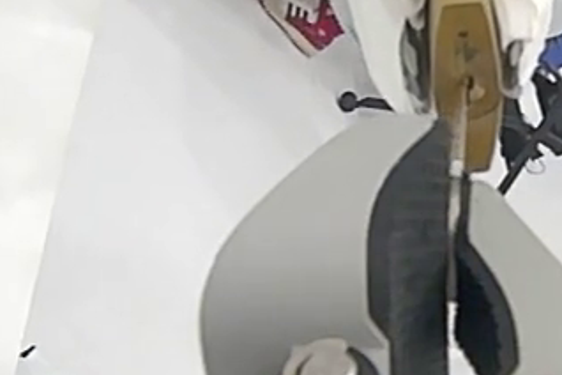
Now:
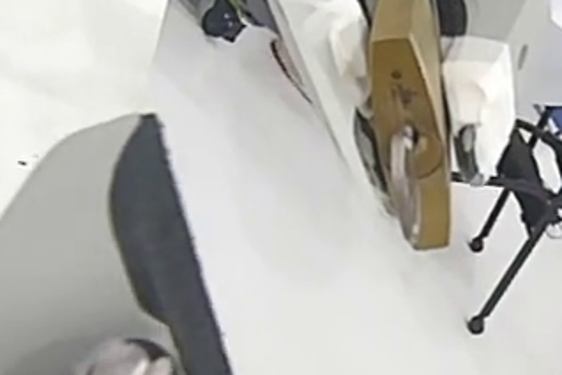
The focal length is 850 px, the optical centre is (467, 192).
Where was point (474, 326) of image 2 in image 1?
hidden
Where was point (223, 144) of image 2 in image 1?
[198, 82]
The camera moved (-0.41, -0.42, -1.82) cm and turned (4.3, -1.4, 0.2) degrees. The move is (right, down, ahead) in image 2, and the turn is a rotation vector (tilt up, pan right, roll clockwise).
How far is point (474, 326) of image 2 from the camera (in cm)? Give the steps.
In image 1: hidden, so can't triangulate
Depth by eye ≈ 274.3 cm
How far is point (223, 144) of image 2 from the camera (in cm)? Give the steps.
In image 1: (198, 82)
Lens distortion: small
Corrected for the turn = (198, 82) rotated by (-4.3, 1.4, -0.2) degrees = (222, 148)
Shift in y = 148 - 144 = 4 px, too small to triangulate
Depth by eye ≈ 188.4 cm
